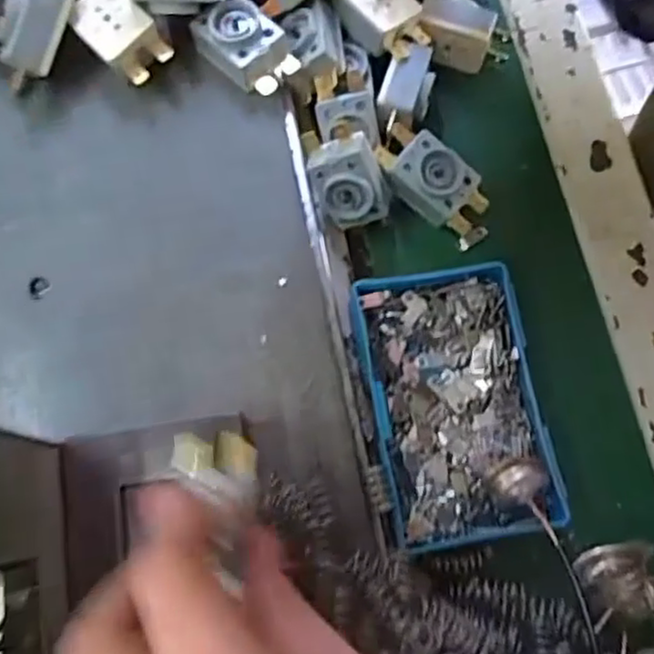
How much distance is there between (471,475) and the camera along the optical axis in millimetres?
292

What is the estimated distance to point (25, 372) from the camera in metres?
0.286

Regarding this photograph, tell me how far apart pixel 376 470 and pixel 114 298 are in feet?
0.441

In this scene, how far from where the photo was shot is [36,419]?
0.914 ft

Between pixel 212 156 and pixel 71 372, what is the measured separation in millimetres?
115

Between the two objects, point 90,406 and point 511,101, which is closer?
point 90,406

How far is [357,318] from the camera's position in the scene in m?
0.296

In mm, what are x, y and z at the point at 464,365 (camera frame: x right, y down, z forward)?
(62, 17, 306)

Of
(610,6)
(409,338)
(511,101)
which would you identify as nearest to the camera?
(409,338)

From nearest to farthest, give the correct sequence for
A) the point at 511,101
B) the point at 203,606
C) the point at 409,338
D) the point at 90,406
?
the point at 203,606, the point at 90,406, the point at 409,338, the point at 511,101

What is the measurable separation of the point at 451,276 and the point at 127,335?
0.470ft

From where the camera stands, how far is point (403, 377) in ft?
1.002

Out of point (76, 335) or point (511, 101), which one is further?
point (511, 101)

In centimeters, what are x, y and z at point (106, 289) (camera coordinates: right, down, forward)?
(-9.7, -1.7, 29.7)

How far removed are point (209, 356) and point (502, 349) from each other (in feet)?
0.420

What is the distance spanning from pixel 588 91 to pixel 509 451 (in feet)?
0.627

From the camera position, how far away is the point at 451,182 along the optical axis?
31.7 cm

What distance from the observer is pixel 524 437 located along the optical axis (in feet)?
0.963

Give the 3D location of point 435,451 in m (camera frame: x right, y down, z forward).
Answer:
(0.047, 0.054, 0.295)

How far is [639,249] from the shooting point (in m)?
0.324

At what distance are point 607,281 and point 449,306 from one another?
80mm

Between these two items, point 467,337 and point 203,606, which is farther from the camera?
point 467,337

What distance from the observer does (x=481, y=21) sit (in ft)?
1.099
